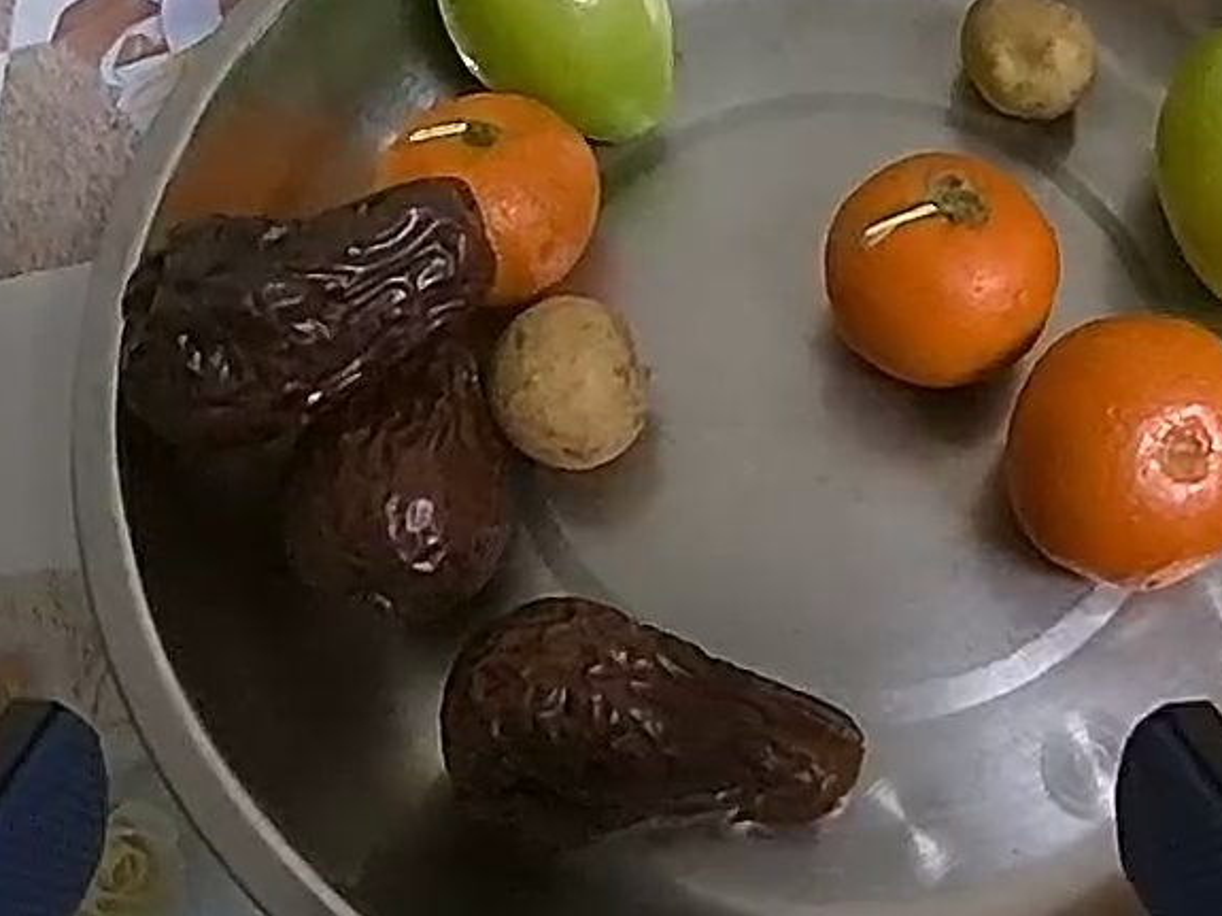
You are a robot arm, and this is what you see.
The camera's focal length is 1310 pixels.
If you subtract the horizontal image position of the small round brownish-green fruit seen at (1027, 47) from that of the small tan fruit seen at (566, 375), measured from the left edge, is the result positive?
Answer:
no
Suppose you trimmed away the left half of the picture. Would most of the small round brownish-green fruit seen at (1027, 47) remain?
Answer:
yes
